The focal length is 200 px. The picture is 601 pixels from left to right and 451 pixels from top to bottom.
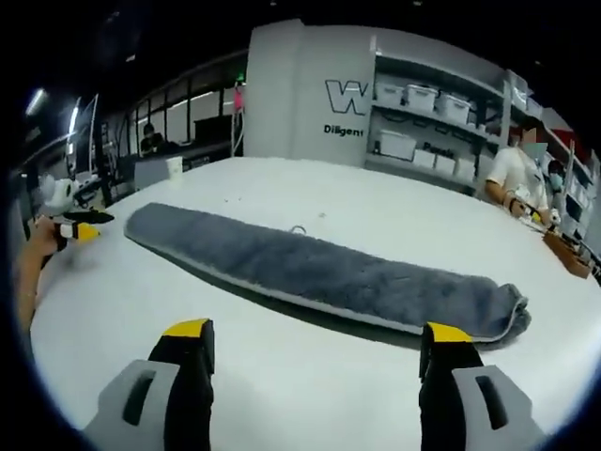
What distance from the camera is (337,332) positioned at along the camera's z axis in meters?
0.177

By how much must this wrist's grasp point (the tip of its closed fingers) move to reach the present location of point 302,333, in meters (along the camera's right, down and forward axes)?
(-0.019, 0.040, 0.047)

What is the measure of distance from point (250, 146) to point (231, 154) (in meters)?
0.295

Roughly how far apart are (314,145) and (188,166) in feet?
5.254

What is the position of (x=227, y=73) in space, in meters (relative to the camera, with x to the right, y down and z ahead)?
(-1.527, -2.931, 2.503)

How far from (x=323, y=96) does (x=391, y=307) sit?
2648 millimetres

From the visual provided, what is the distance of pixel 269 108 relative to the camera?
85.46 inches

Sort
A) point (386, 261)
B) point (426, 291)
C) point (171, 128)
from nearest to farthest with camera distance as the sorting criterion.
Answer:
point (426, 291)
point (386, 261)
point (171, 128)

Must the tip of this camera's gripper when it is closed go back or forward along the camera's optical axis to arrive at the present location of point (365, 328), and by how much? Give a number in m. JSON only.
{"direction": "forward", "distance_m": 0.053}

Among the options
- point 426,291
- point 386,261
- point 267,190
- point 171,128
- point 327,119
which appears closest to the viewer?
point 426,291

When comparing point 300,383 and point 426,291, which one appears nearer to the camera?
point 300,383

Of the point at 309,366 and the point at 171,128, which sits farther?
the point at 171,128

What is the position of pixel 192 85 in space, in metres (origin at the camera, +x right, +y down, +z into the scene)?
(-2.480, -3.125, 2.714)

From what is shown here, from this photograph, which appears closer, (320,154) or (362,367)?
(362,367)

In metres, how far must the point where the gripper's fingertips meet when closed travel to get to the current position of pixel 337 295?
0.063

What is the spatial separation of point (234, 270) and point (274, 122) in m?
2.557

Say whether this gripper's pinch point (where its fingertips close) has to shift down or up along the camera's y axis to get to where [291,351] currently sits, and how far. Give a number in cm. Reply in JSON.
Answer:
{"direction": "down", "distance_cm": 5.1}

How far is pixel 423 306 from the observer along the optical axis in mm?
179

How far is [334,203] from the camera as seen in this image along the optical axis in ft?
1.536

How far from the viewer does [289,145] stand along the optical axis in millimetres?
2395

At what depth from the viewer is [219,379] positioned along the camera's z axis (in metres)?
0.121

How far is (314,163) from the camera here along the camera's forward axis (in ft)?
2.897

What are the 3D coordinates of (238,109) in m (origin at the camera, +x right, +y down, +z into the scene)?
(-0.948, -1.634, 2.111)

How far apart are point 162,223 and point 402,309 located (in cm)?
39.3

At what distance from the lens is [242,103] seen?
6.897 ft

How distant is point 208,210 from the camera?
0.397 metres

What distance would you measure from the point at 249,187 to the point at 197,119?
3999 millimetres
